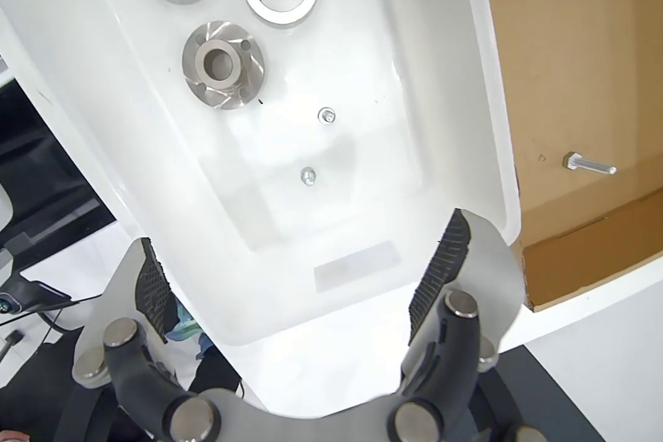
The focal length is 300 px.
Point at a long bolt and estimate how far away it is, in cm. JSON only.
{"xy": [588, 163], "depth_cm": 23.6}
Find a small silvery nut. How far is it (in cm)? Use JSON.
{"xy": [327, 116], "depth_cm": 23.0}
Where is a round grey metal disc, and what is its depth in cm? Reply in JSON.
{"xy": [222, 65], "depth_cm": 19.5}
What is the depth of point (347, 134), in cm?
23.7
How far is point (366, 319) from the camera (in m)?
0.32
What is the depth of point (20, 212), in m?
0.58
